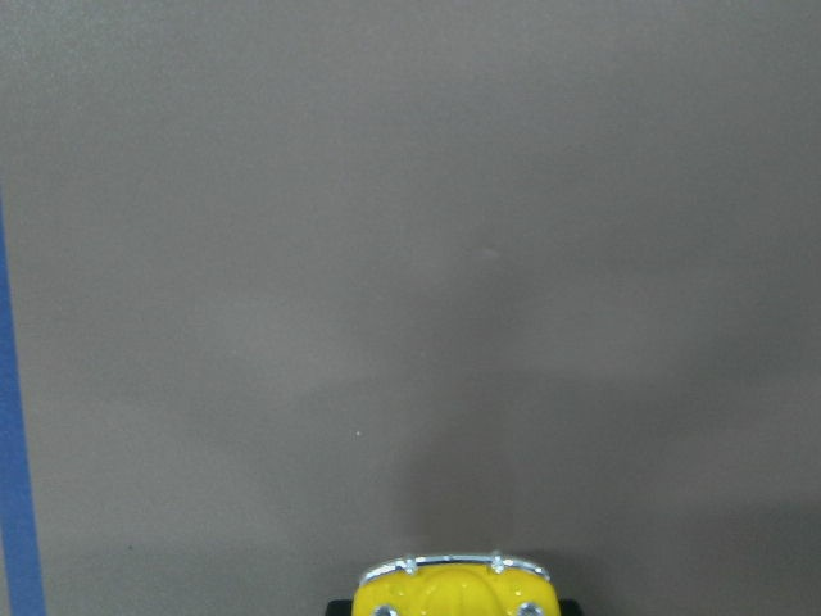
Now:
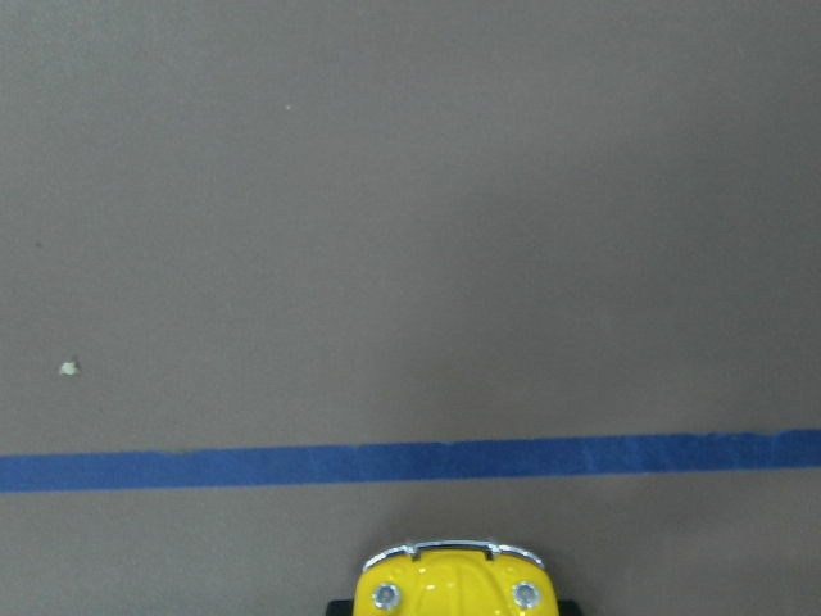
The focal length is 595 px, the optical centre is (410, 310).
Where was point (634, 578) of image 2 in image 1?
out of view
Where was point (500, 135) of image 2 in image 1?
[551, 447]
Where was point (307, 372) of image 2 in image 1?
out of view
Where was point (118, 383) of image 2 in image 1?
out of view
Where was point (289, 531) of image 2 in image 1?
out of view
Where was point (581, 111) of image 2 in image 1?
[623, 426]
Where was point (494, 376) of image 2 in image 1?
out of view
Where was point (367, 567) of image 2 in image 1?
moved
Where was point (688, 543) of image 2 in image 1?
out of view
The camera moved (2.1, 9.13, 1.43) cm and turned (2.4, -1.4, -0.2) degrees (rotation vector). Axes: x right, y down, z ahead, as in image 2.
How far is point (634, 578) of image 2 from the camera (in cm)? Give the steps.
Match in image 1: out of view, so can't triangulate
Estimated depth ≈ 16.0 cm
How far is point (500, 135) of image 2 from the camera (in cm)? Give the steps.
Match in image 1: (551, 447)
Lens distortion: small
Without the rotation = (551, 447) rotated by (-2.4, 1.4, 0.2) degrees = (568, 475)
Disparity in y = 475 - 135 = 340 px
Pixels from centre = 475 - 310 = 165 px
Depth = (focal length · move down - pixels from centre · move ahead) / disparity = (595 · 9.13 - 165 · 1.43) / 340 = (5432.35 - 235.95) / 340 = 5196.4 / 340 = 15.3 cm
